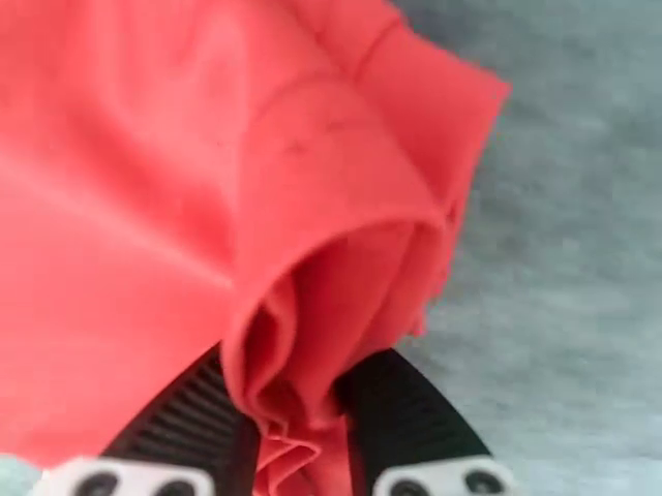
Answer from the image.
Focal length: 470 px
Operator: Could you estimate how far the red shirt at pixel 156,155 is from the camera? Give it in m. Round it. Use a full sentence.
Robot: The red shirt at pixel 156,155 appears at a camera distance of 0.10 m.
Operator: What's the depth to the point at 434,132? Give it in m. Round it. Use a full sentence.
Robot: The point at 434,132 is at a depth of 0.09 m.
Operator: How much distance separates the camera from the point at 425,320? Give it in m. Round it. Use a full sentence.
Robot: Measured from the camera, the point at 425,320 is 0.13 m away.
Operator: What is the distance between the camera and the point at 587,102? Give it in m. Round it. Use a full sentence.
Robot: The point at 587,102 sits 0.09 m from the camera.
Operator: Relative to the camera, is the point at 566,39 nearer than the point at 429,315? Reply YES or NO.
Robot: YES.
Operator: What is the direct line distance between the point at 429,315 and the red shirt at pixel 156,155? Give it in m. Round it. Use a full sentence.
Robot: The real-world distance between the point at 429,315 and the red shirt at pixel 156,155 is approximately 0.08 m.
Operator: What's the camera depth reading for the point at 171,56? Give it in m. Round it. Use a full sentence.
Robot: The point at 171,56 lies at roughly 0.09 m from the camera.
